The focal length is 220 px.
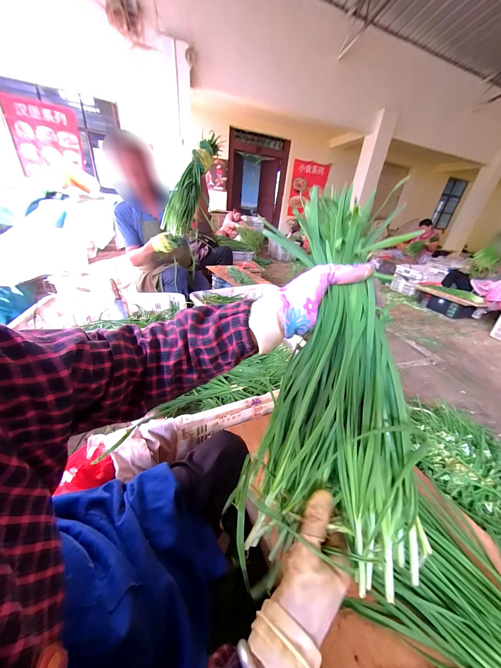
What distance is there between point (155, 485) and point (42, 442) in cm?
25.2

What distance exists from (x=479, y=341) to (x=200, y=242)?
2354 millimetres

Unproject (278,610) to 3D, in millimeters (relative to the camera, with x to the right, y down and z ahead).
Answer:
(24, 237, 190)

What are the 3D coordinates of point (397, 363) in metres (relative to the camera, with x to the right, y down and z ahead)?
(0.961, 0.195, 1.443)

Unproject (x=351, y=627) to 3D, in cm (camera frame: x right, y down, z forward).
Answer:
(16.7, 48.3, 36.5)

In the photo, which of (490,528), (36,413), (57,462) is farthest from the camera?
(490,528)

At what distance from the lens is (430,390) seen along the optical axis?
1.238 m

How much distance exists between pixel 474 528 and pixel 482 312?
2.342m

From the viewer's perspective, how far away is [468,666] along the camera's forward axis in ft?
1.078

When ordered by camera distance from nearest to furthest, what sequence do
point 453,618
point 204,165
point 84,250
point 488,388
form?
point 453,618, point 204,165, point 488,388, point 84,250

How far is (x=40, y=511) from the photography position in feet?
0.633

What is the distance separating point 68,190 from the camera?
163.0cm

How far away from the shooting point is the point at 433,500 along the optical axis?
20.95 inches

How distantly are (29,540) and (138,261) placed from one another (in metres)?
1.230

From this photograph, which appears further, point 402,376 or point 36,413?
point 402,376

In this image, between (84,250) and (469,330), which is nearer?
(84,250)

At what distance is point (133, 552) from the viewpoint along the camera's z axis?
0.311 metres

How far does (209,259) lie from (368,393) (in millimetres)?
1944

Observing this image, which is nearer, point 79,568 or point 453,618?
point 79,568

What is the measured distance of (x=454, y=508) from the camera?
0.525 meters

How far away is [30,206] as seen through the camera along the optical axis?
5.022 feet

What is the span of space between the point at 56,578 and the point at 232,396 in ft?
1.816

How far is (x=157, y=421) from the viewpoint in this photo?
54.3cm
